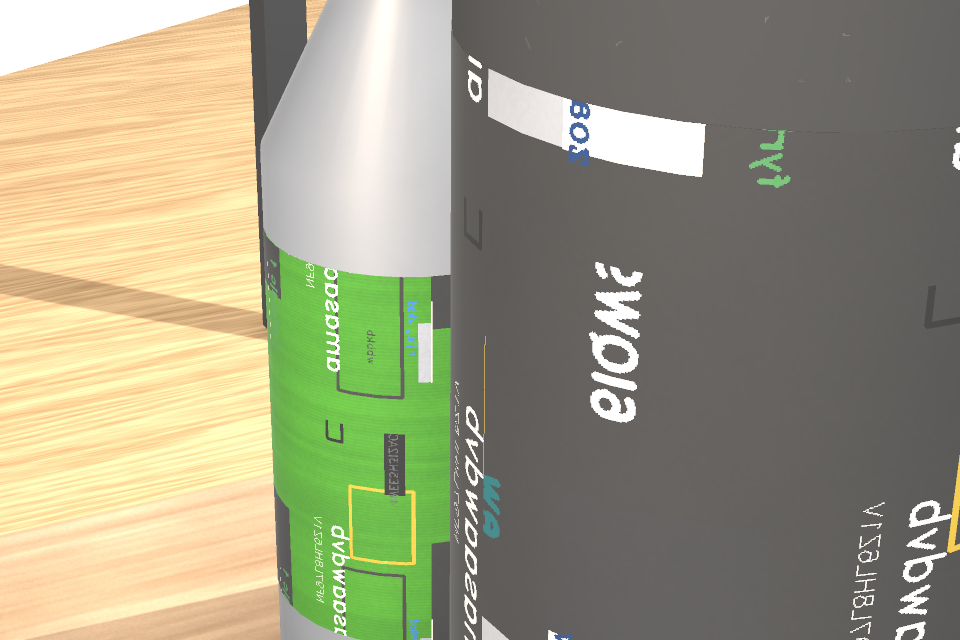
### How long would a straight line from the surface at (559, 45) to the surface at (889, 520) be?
I get 72 millimetres.

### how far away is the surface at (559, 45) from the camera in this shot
It's roughly 219 millimetres from the lens.

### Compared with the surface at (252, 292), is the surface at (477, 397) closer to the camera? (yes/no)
yes

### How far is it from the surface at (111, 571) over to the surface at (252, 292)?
Close to 2351 millimetres.

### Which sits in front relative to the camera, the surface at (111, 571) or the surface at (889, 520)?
The surface at (889, 520) sits closer.

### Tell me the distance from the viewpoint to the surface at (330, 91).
I'd estimate 328 millimetres.

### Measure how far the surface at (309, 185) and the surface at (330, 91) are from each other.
Just about 17 millimetres.

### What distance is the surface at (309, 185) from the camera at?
Around 329 millimetres.

